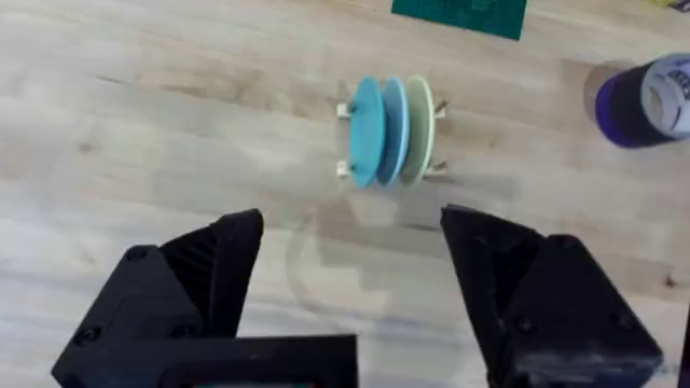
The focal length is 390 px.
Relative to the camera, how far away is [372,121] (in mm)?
370

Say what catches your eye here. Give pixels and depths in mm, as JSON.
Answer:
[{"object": "rack", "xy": [343, 111], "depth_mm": 453}, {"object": "plates", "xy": [390, 132], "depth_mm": 386}]

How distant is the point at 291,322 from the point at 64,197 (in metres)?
0.299

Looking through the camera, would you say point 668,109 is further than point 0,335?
Yes

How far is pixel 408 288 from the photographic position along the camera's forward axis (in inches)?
18.48

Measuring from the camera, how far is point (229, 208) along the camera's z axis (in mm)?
461

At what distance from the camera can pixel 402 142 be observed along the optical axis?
367 millimetres

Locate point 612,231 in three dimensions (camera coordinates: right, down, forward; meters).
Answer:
(0.323, 0.053, 0.483)

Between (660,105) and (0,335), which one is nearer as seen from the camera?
(0,335)

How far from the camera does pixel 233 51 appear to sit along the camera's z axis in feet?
1.527

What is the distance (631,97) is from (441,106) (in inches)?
7.94

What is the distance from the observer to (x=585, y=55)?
487 millimetres

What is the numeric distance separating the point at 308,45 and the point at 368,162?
0.183 metres

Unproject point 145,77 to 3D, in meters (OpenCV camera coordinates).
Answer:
(-0.239, -0.130, 0.460)

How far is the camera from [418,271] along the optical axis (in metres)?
0.471

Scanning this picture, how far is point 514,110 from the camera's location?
18.94 inches

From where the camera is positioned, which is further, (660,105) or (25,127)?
(660,105)

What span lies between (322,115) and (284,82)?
6.0cm
